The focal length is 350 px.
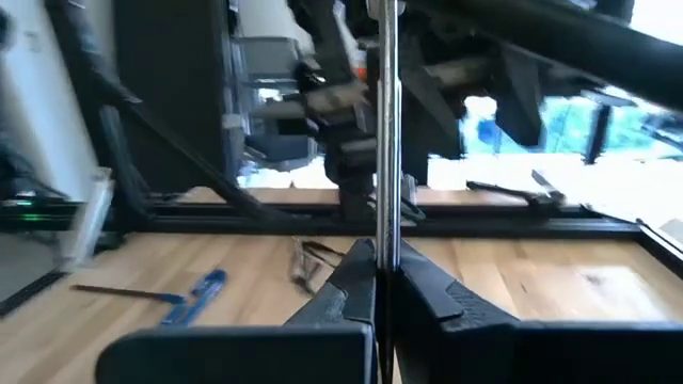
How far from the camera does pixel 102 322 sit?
35.4 cm

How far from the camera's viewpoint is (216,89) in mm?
2298

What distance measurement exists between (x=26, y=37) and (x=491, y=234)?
106.40 inches

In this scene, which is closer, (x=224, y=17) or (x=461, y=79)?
(x=461, y=79)

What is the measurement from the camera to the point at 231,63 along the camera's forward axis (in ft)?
7.735

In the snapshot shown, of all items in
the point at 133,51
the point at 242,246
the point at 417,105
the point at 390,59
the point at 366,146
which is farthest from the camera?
the point at 133,51

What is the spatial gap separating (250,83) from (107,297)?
2372 mm

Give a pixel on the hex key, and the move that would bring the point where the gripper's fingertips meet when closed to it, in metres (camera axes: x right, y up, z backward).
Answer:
(160, 296), offset (-0.221, -0.097, -0.276)

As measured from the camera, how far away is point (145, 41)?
87.92 inches

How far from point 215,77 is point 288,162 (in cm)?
87.9

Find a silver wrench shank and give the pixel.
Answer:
(385, 127)

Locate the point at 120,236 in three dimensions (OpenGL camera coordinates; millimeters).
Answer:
(-344, -65, -517)

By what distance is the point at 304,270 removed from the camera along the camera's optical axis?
421 millimetres

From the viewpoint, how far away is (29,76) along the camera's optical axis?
1.986 meters

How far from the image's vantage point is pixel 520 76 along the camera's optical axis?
163mm

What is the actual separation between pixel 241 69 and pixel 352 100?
2.524m

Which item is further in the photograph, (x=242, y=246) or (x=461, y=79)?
(x=242, y=246)

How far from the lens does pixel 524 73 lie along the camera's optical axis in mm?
165

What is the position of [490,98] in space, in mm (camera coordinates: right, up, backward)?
(81, 54, -197)
